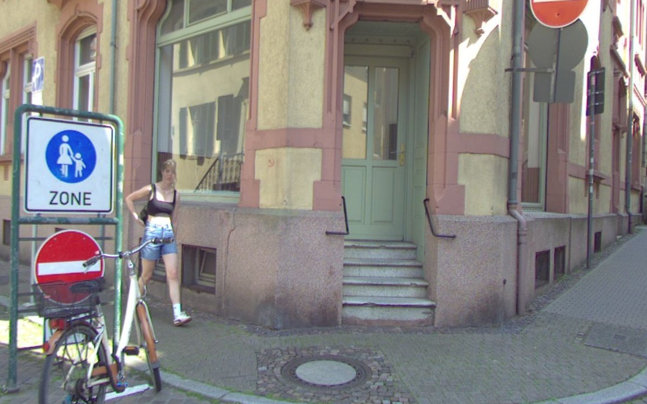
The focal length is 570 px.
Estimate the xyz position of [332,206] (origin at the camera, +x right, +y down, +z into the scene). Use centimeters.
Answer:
(8, 5, 596)

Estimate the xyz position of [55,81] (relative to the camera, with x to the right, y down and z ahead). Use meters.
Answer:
(-4.77, -2.07, 9.68)

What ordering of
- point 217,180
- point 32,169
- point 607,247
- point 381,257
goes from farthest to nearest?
point 607,247 → point 217,180 → point 381,257 → point 32,169

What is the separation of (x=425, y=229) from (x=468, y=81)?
1.61 m

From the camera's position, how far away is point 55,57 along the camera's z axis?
31.9 feet

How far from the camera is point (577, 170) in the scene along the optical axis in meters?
10.0

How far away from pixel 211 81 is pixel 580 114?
6240mm

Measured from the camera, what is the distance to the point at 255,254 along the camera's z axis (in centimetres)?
600

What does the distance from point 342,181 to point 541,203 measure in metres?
4.64

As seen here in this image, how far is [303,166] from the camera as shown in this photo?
593 centimetres

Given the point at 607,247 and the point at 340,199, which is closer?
the point at 340,199

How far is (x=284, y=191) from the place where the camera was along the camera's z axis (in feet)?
19.4

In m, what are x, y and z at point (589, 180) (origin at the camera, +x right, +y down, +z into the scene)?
(4.82, -0.39, 10.99)

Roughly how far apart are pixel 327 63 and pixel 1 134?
9.64 meters

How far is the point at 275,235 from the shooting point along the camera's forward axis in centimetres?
582

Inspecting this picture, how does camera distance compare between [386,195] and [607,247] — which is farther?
[607,247]

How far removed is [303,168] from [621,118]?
1121cm

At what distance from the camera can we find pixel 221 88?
9.35 m

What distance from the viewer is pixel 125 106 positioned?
8090 millimetres

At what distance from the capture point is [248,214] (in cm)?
609

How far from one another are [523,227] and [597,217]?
5327 mm

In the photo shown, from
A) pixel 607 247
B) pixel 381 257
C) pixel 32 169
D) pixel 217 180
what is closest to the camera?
pixel 32 169

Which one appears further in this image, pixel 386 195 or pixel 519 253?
pixel 386 195
